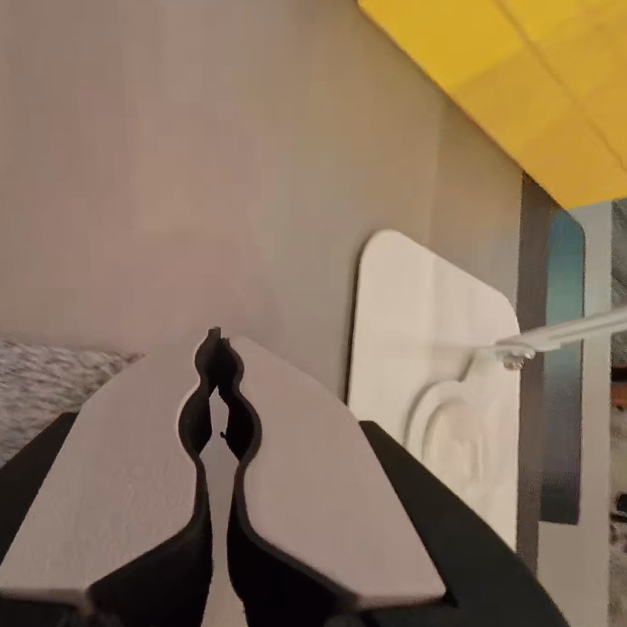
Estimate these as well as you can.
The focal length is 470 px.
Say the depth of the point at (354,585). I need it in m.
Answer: Depth: 0.062 m.
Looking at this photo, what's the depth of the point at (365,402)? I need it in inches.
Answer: It's 9.3 in away.
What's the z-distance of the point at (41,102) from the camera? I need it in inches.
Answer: It's about 5.9 in away.
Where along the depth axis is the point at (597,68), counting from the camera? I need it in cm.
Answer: Roughly 30.8 cm from the viewpoint.
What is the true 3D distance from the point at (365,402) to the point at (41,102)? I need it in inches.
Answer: Close to 7.2 in.
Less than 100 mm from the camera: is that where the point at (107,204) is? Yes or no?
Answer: no
